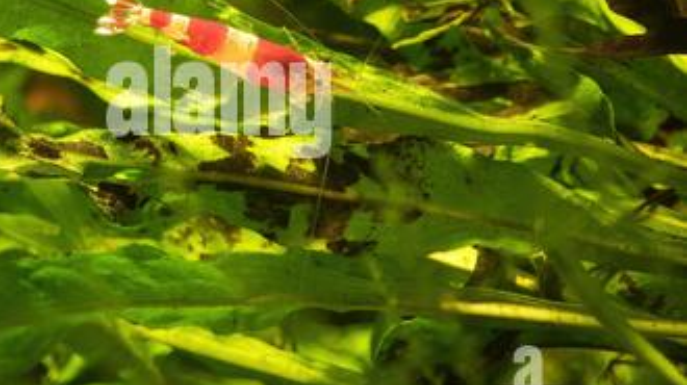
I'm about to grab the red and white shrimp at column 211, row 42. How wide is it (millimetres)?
Roughly 4mm.
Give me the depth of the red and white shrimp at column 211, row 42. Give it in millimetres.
Roughly 151mm.
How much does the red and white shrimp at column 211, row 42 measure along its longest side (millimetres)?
Roughly 21mm.
